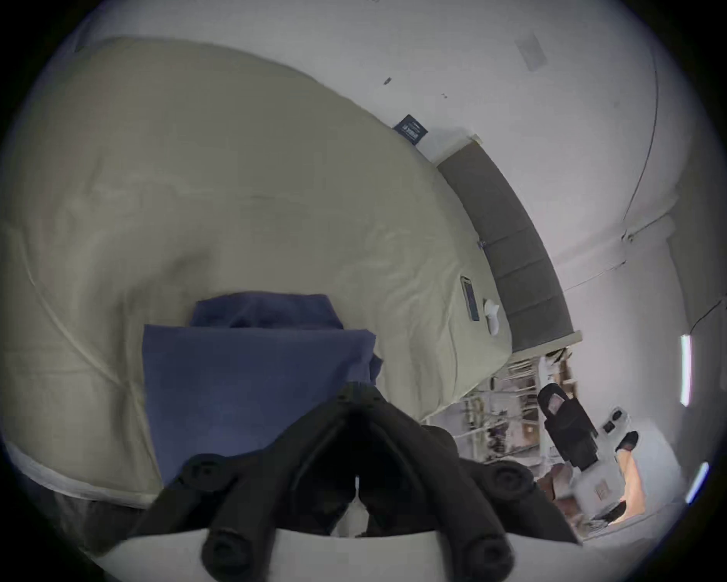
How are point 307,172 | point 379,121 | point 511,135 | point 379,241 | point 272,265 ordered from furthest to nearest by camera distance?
point 511,135 → point 379,121 → point 379,241 → point 307,172 → point 272,265

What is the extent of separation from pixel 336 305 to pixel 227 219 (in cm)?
16.2

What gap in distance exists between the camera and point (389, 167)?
584mm

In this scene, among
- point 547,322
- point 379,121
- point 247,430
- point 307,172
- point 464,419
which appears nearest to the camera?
point 247,430

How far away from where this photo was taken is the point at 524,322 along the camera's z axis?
2.417 ft

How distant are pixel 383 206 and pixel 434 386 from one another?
376 mm

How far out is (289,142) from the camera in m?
0.314

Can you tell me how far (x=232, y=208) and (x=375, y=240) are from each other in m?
0.241

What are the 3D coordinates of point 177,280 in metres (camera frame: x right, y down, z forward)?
(-0.161, -0.010, 0.144)

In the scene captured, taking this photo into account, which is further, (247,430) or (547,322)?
(547,322)

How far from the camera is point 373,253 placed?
359 millimetres

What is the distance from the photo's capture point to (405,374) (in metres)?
0.316

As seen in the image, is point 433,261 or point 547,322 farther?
point 547,322

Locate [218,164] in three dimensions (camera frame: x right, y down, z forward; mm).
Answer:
(-182, -160, 205)

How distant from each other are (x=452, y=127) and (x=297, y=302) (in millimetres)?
1347

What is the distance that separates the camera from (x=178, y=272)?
5.77 inches

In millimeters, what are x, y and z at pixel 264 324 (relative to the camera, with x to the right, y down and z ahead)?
(-91, 31, 186)

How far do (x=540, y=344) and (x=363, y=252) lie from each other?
0.838 m

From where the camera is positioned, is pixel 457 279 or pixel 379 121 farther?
pixel 379 121

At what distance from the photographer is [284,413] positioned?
156 millimetres

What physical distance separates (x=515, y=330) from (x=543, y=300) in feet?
0.567

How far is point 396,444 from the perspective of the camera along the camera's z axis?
0.062 m

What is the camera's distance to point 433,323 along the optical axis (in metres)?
0.423
